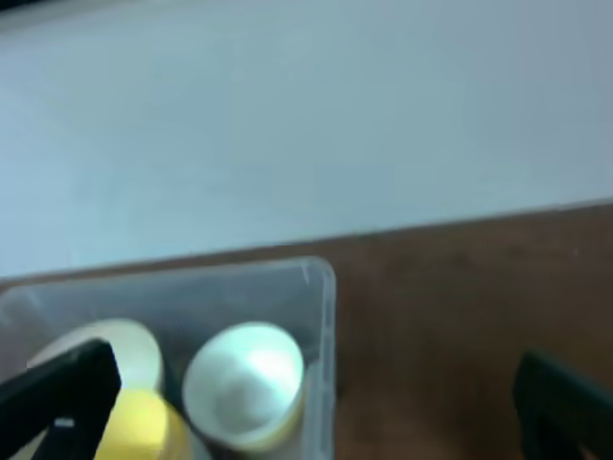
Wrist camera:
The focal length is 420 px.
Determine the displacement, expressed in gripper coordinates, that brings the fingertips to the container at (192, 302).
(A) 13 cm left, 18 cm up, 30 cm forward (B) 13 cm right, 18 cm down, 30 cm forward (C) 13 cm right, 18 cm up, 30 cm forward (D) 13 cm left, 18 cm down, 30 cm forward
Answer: (D)
